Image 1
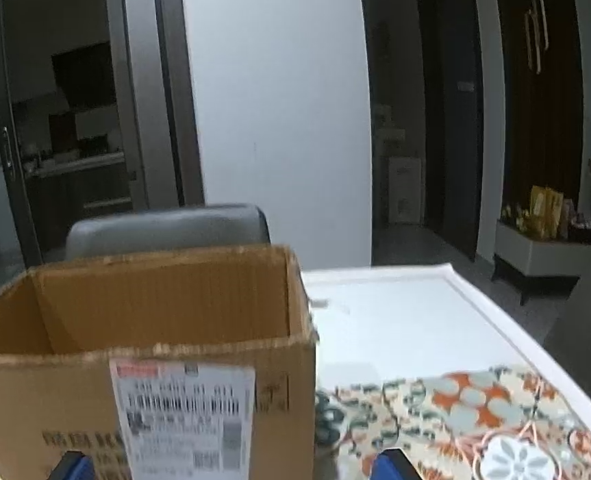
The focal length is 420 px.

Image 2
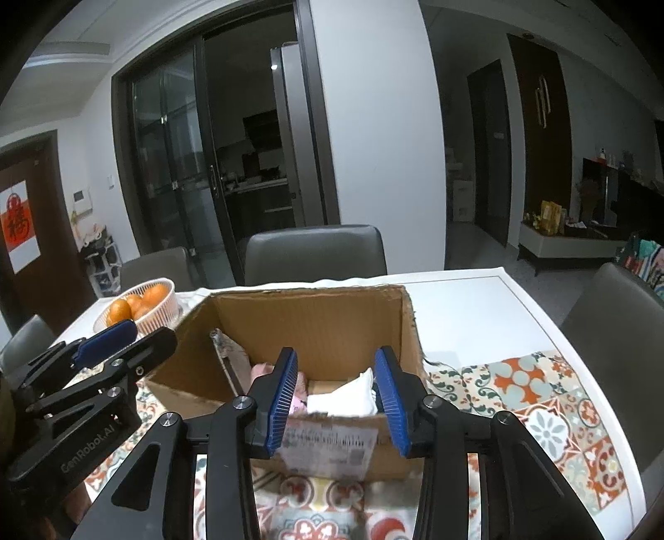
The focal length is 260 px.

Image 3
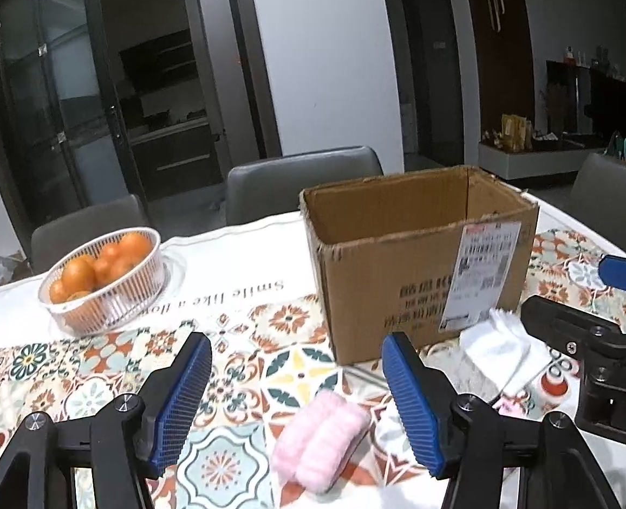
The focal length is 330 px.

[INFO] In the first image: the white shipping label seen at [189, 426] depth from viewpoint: 20.1cm
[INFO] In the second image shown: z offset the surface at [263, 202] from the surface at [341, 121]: 211.6cm
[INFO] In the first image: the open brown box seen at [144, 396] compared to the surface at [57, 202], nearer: the open brown box seen at [144, 396]
